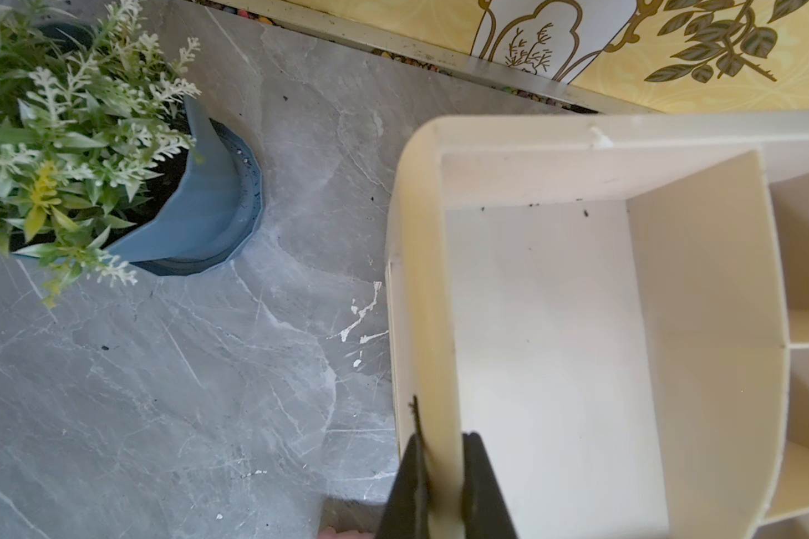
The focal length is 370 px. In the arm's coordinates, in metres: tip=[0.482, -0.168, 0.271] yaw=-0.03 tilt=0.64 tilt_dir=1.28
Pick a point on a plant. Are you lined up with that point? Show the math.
Plant: pixel (41, 133)
Spot straight below the gripper: (438, 455)
Offset right in the image ≈ -0.156 m
Offset up in the image ≈ 0.103 m
Image right, in the arm's axes = (cos(yaw), sin(yaw)) = (cos(-0.03), sin(-0.03)) = (1.000, -0.030)
Image up, in the arm's axes = (-sin(yaw), cos(yaw)) = (0.030, 1.000)
Move = offset right × image right + offset up × image up = -0.156 × (1.000, -0.030) + 0.103 × (0.030, 1.000) = (-0.153, 0.108) m
Goal = tip + move = (0.482, -0.168) + (-0.153, 0.108) = (0.329, -0.060) m
Length of the move = √((-0.153)² + 0.108²) = 0.187 m
Lined up (within 0.02 m)? 0.187 ≥ 0.02, so no
